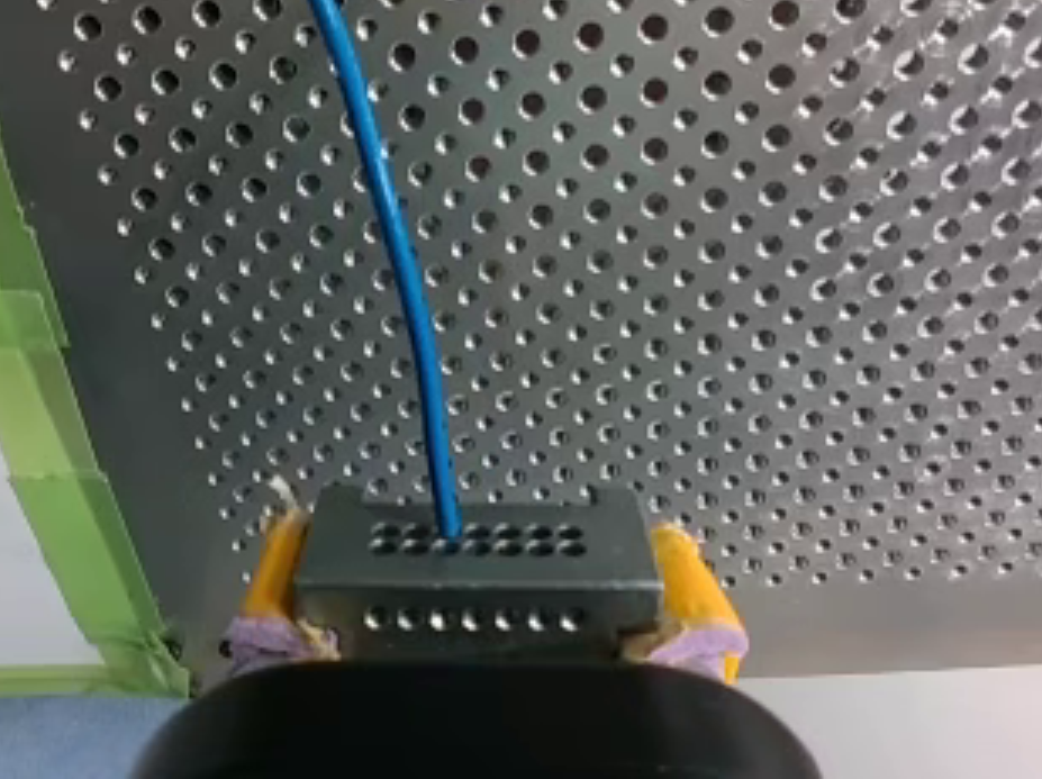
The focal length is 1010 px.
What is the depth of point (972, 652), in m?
0.482
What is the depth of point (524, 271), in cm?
37.4
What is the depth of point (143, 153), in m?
0.353
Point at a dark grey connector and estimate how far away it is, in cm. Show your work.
Pixel: (473, 598)
Edges: (295, 572), (659, 577)
Apparent size = √((659 - 295)² + (577 - 572)²) = 364 px
Actual size ≈ 4.4 cm
Depth = focal length × actual size / apparent size = 1010 × 4.4 / 364 = 12.2 cm
